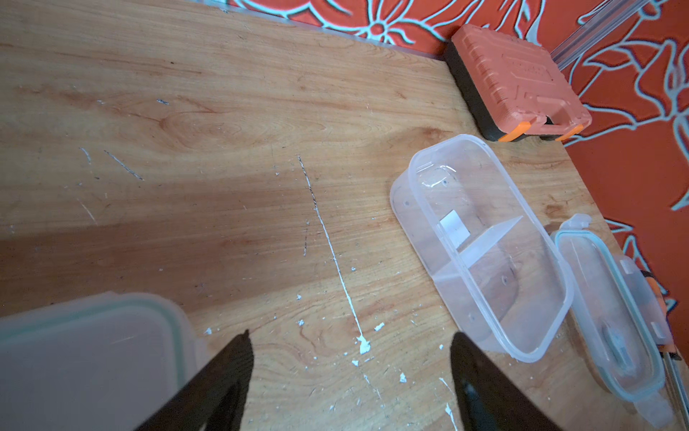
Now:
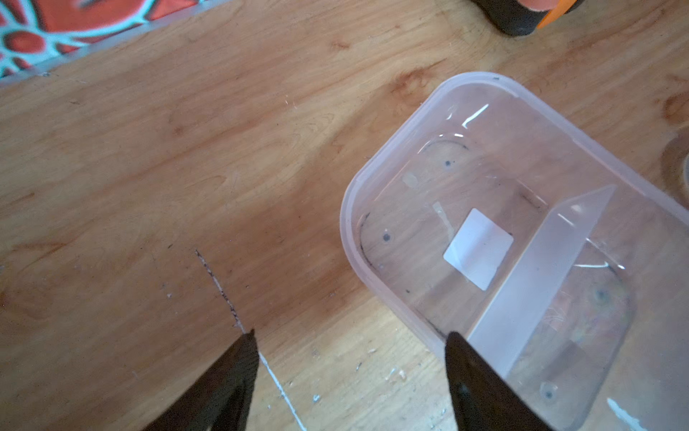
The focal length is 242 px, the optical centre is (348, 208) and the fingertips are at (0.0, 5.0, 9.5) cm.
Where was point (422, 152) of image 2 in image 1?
[434, 170]
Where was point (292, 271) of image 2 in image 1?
[353, 195]
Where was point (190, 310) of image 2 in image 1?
[288, 188]
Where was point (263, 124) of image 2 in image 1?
[352, 111]
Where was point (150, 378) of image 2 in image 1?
[255, 215]
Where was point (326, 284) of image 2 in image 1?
[370, 211]
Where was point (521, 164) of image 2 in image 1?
[480, 200]
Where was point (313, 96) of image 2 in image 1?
[382, 112]
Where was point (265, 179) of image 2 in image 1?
[347, 140]
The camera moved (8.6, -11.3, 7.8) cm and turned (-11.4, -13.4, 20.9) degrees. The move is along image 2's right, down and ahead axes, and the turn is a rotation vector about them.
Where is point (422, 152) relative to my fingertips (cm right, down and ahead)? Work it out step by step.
Match in image 1: (434, 170)
Lens distortion: small
Without the rotation = (434, 170) rotated by (11.4, 13.4, -20.9) degrees = (479, 65)
Shift in y = 65 − 152 = -87 px
Pixels from centre = 65 − 208 = -143 px
Depth = (focal length × move down − pixels from centre × move ahead) / shift = (242 × (-11.3) − (-143) × 7.8) / (-87) = (-2734.6 − (-1115.4)) / (-87) = -1619.2 / (-87) = 18.6 cm
Right of the camera ≈ 5.7 cm
Down from the camera ≈ -4.0 cm
From the fingertips = (right, down, depth) − fingertips = (5.7, -4.0, 18.6) − (0.0, 5.0, 9.5) = (5.7, -9.0, 9.1) cm
Would the fingertips close on that exact spot? no
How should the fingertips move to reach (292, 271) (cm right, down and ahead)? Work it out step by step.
Match in image 1: (353, 195)
Lens distortion: small
Without the rotation = (353, 195) rotated by (11.4, 13.4, -20.9) degrees = (396, 134)
Shift in y = 134 − 271 = -137 px
Pixels from centre = 134 − 208 = -74 px
Depth = (focal length × move down − pixels from centre × move ahead) / shift = (242 × (-11.3) − (-74) × 7.8) / (-137) = (-2734.6 − (-577.2)) / (-137) = -2157.4 / (-137) = 15.7 cm
Right of the camera ≈ -3.6 cm
Down from the camera ≈ 3.8 cm
From the fingertips = (right, down, depth) − fingertips = (-3.6, 3.8, 15.7) − (0.0, 5.0, 9.5) = (-3.6, -1.2, 6.2) cm
Would the fingertips close on that exact spot? no
